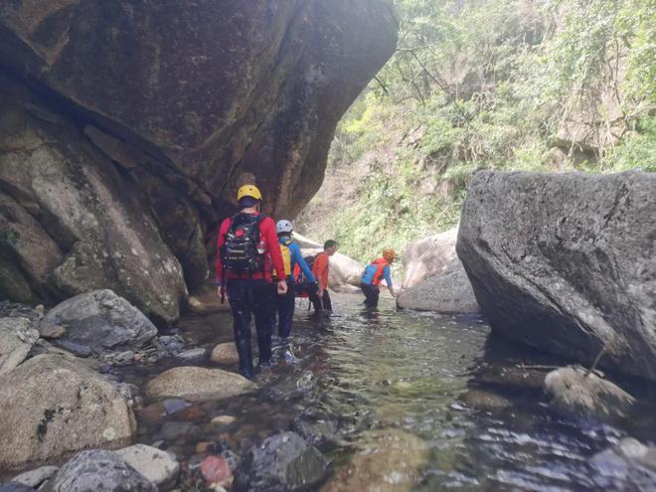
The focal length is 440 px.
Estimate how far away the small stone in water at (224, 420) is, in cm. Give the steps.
Edge pixels: (211, 420), (236, 420)
True span ~ 23.8 cm
Span in the image = 236 - 211 = 25 px
Depth = focal length * true span / span in the image = 440 * 23.8 / 25 = 418.9 cm
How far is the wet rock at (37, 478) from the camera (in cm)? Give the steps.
Edge pixels: (12, 482), (58, 467)
True span ~ 32.7 cm
Span in the image = sqrt((58 - 12)**2 + (482 - 467)**2) = 48 px
Depth = focal length * true span / span in the image = 440 * 32.7 / 48 = 299.8 cm
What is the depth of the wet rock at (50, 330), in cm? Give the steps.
Edge pixels: (38, 329), (64, 333)
True span ~ 34.9 cm
Span in the image = sqrt((64 - 38)**2 + (333 - 329)**2) = 26 px
Depth = focal length * true span / span in the image = 440 * 34.9 / 26 = 590.6 cm
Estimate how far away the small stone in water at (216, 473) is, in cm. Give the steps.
Edge pixels: (200, 471), (232, 472)
True span ~ 24.1 cm
Span in the image = sqrt((232 - 200)**2 + (472 - 471)**2) = 32 px
Depth = focal length * true span / span in the image = 440 * 24.1 / 32 = 331.4 cm
